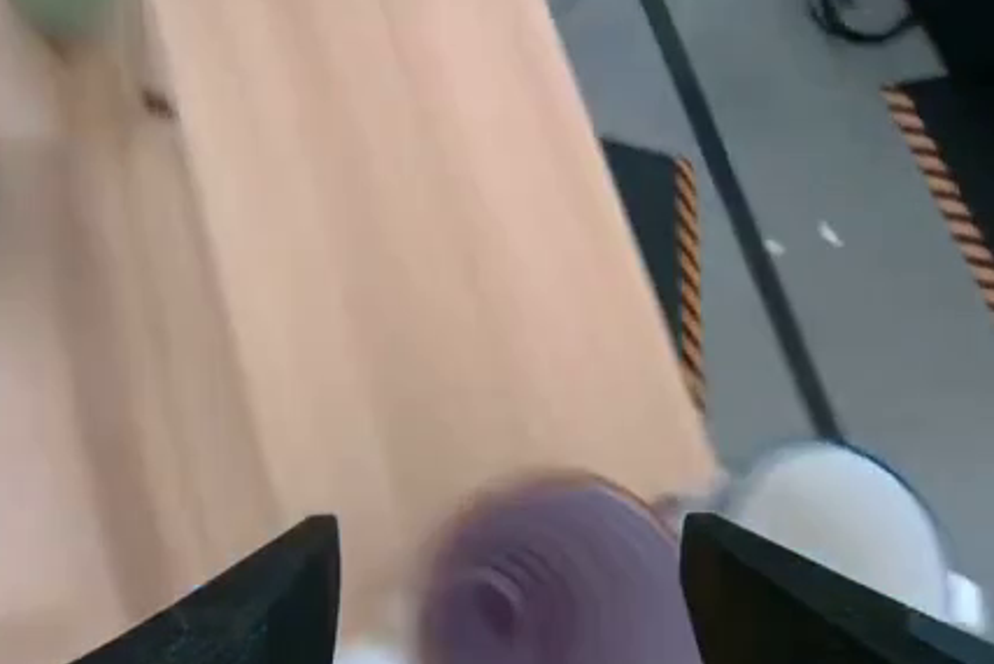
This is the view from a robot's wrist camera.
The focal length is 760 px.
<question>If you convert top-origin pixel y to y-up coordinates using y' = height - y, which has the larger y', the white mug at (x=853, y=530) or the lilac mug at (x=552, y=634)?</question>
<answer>the white mug</answer>
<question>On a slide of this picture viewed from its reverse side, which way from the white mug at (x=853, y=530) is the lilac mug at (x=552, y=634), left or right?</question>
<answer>right</answer>
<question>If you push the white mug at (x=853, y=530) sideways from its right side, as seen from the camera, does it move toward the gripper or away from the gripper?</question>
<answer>toward the gripper</answer>
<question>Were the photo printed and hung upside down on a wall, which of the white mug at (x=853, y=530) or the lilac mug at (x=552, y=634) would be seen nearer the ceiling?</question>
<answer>the lilac mug</answer>
